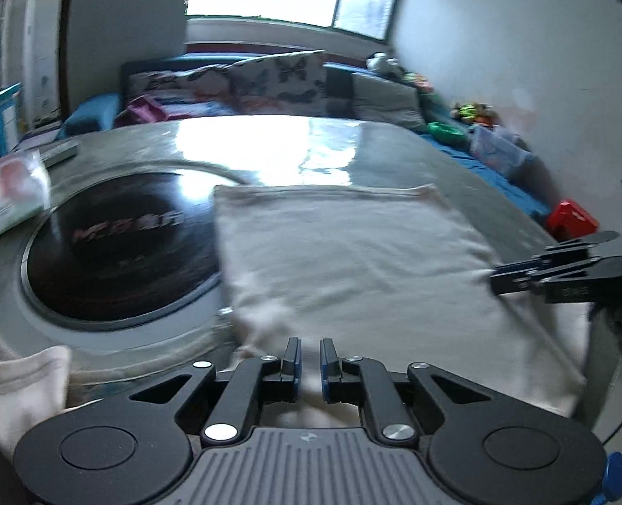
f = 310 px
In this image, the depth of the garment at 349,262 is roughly 9.8 inches.
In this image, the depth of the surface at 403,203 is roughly 14.0 inches.
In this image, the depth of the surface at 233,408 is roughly 2.9 inches.
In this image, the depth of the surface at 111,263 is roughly 8.2 inches.
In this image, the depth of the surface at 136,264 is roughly 8.4 inches.
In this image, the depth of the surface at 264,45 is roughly 74.1 inches.
